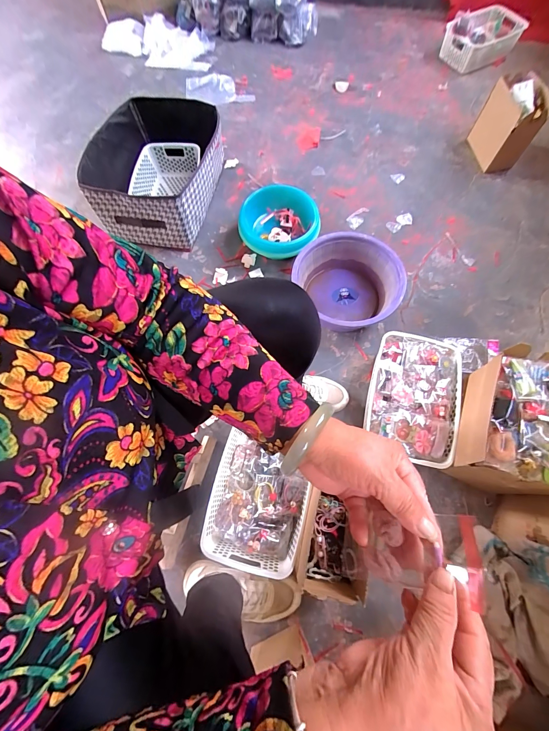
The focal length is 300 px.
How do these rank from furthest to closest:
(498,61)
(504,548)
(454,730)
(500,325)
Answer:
(498,61) > (500,325) > (504,548) > (454,730)

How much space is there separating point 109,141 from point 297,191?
64.9 centimetres

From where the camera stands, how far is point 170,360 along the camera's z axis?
0.933ft

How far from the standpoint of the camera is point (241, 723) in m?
0.191

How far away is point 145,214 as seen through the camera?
2.924 feet

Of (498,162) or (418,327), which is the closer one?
(418,327)

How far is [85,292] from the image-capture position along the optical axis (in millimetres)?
222

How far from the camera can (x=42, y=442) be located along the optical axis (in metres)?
0.176

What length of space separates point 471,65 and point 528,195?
64.6cm

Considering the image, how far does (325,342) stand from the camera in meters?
0.849

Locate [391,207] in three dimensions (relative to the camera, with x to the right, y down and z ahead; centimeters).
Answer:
(37.7, -51.1, 96.4)

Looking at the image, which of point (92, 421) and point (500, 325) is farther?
point (500, 325)

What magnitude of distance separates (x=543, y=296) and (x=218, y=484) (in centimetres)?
103.8

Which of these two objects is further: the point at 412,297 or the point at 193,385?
the point at 412,297

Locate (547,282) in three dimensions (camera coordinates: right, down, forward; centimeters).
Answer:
(80.5, -24.5, 87.9)

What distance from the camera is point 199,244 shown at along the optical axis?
1.006m

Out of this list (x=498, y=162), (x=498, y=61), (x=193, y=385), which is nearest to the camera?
(x=193, y=385)

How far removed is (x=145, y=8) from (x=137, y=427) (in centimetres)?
259.3

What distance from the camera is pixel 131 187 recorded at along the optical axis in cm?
104.6

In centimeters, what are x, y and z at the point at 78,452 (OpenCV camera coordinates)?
(-13.1, 5.8, 19.9)

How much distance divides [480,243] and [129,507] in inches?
44.86

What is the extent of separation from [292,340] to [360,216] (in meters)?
0.833

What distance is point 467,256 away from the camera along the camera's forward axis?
3.022ft
